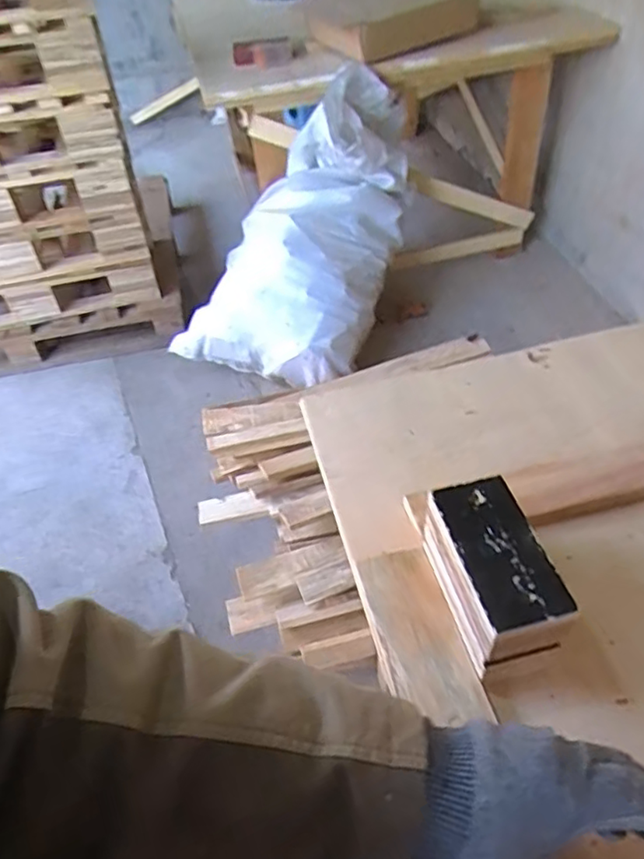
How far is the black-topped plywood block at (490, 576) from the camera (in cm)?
44.4
